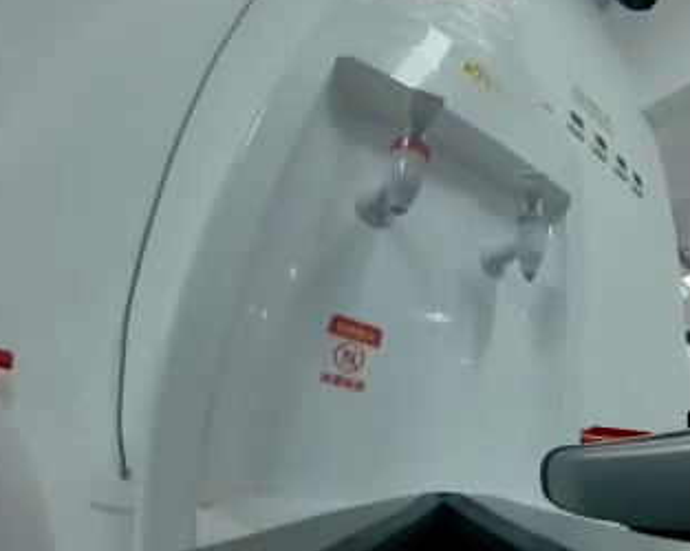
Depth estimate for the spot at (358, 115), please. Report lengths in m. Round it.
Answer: 0.25 m
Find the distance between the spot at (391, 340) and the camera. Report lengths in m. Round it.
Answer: 0.21 m
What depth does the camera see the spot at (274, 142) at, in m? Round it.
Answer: 0.19 m
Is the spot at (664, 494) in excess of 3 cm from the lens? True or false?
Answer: True
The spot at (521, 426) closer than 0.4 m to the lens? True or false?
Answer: True
